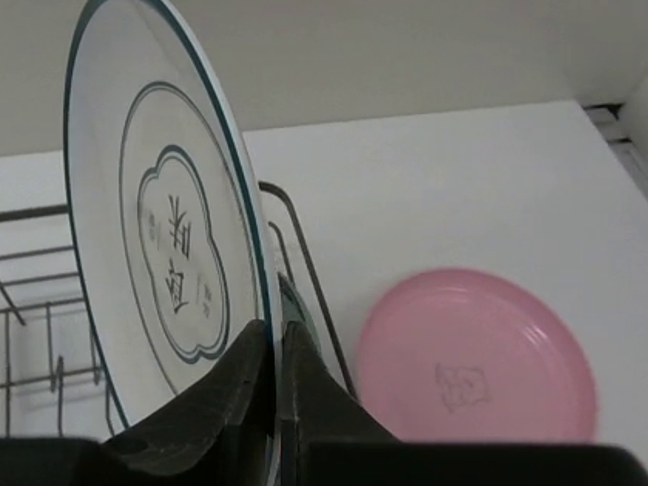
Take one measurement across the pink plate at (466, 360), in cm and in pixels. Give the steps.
Physical size ≈ 19.0 cm
Edges: (358, 354), (582, 354)
Size in pixels = 582 - 358 = 224 px
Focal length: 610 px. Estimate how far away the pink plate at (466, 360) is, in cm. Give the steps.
Distance = focal length · physical size / size in pixels = 610 · 19.0 / 224 = 51.7 cm
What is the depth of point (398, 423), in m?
0.468
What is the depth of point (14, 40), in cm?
47.0
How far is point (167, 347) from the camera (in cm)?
22.5
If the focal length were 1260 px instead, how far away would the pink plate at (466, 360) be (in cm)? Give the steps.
Distance = focal length · physical size / size in pixels = 1260 · 19.0 / 224 = 106.9 cm
